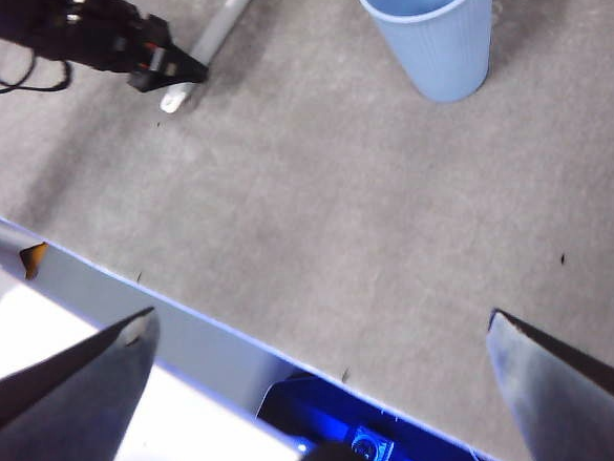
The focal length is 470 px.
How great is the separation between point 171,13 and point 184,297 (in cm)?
33.3

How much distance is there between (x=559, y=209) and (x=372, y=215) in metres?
0.129

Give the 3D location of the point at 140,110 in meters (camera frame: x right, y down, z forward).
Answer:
(-0.178, -0.128, 0.516)

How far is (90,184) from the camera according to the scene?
514 mm

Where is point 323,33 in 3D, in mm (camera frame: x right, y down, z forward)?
(16, -183, 439)

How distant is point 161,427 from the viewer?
387 mm

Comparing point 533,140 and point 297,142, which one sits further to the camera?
point 297,142

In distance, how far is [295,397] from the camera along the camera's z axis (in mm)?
1005

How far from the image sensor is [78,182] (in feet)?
1.717

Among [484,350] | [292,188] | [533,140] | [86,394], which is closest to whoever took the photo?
[86,394]

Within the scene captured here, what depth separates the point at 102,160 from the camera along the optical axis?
51.8 centimetres

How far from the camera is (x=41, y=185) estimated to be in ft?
1.803

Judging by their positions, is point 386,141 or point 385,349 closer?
point 385,349

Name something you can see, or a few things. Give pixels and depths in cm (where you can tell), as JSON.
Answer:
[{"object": "brush handle", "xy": [218, 25], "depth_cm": 49.2}, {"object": "light blue strip", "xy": [193, 336]}]

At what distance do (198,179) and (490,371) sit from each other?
30.1 centimetres

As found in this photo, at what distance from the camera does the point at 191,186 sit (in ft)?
1.484

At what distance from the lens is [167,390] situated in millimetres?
395

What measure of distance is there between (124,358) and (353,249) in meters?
0.262
